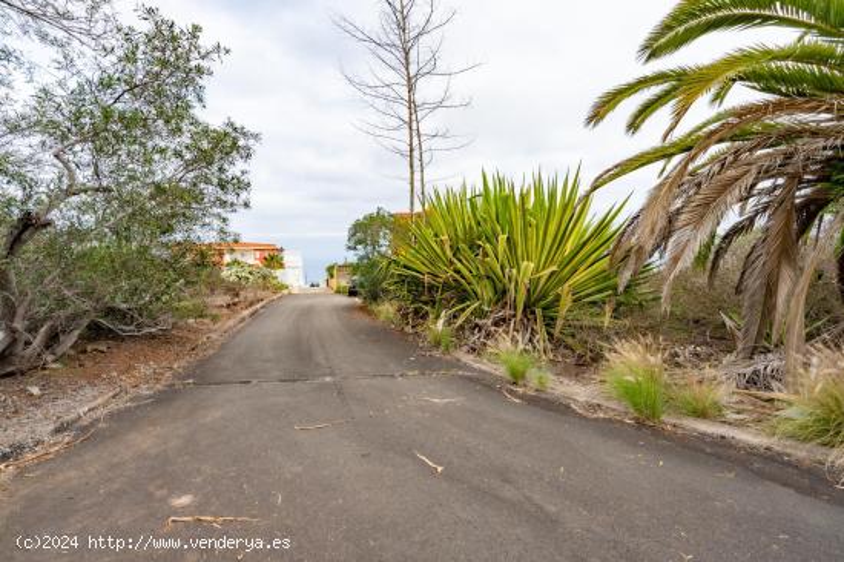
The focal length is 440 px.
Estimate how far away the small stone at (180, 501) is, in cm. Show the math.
Edges: (170, 504), (195, 497)
Actual size ≈ 15.2 cm
Size in pixels = √((195 − 170)² + (504 − 497)²) = 26 px
Depth = focal length × actual size ÷ size in pixels = 440 × 15.2 ÷ 26 = 257.2 cm
